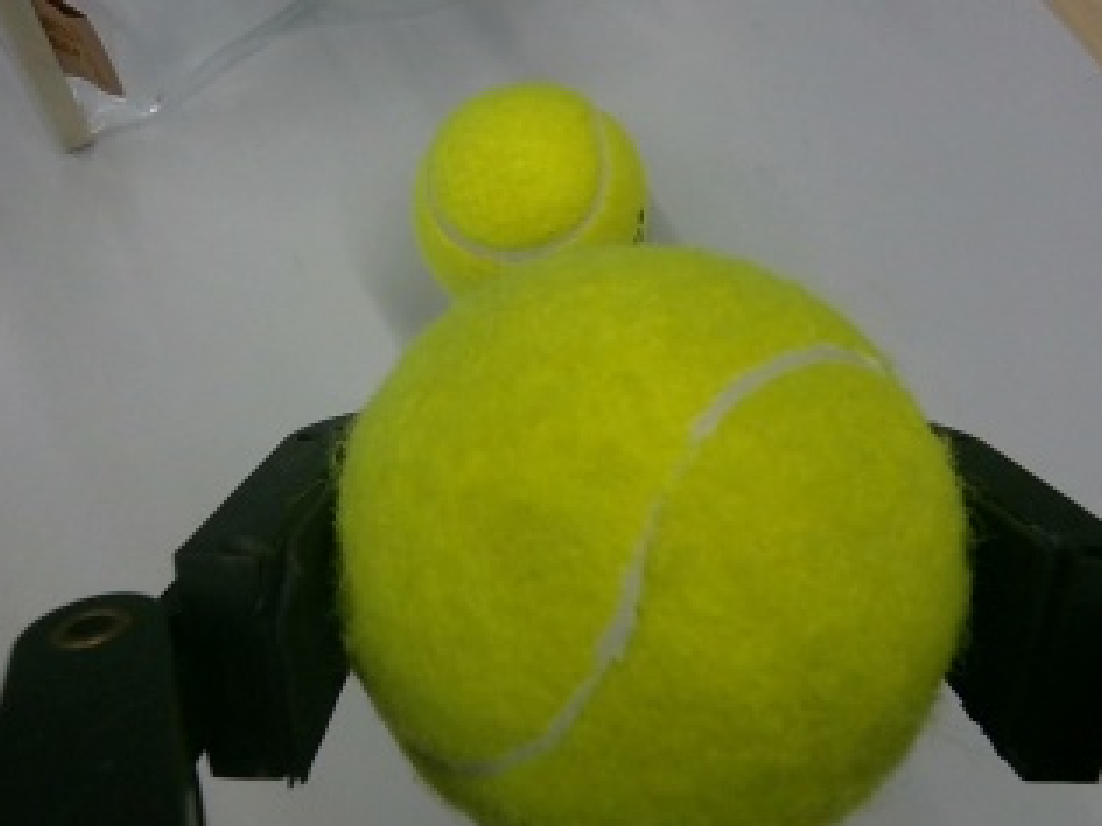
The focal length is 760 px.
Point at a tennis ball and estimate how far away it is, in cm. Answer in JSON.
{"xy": [652, 586], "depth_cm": 6.2}
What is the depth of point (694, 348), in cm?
6.7
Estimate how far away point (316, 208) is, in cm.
25.0
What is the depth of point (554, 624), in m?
0.06
